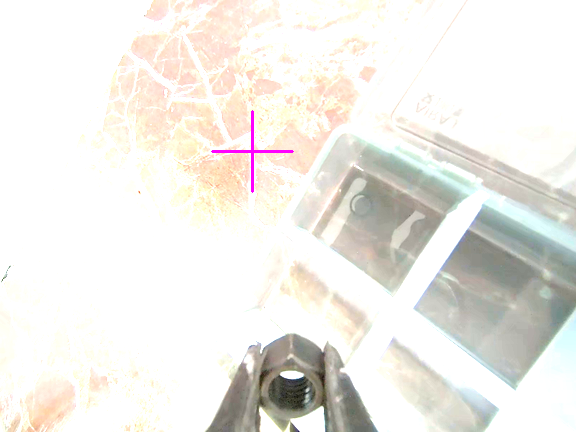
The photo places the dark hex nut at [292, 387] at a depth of 9 centimeters.
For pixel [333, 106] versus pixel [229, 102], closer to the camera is pixel [333, 106].
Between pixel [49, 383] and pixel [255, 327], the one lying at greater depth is pixel [49, 383].
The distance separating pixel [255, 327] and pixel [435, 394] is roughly 11 centimeters.
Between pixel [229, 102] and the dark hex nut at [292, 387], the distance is 22 centimeters.
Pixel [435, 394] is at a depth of 14 centimeters.
